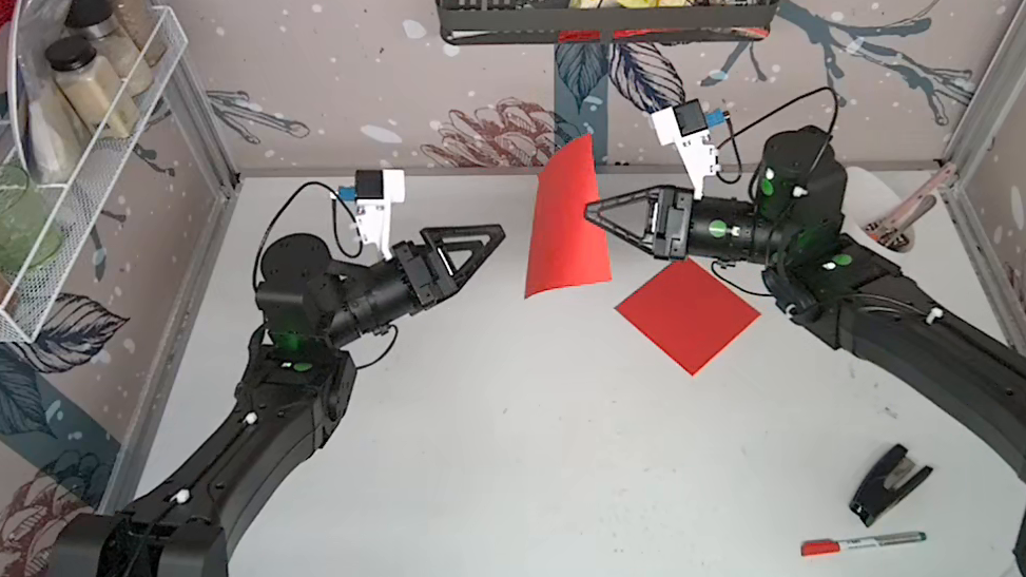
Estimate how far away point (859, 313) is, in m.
0.59
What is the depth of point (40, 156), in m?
0.71
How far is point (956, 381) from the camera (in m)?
0.53
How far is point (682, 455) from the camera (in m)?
0.93
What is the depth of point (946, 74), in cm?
118.9
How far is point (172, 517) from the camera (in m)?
0.46
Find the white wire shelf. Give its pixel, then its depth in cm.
(20, 241), 67.1 cm
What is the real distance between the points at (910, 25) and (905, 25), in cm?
0.7
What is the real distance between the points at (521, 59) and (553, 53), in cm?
4.9
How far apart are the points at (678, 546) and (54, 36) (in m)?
0.84
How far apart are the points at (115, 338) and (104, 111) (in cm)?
34.9
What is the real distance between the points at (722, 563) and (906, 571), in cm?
20.7
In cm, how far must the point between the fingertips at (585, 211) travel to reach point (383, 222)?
19.3
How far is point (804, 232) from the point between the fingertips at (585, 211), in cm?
20.4
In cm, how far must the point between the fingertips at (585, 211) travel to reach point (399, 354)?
22.5
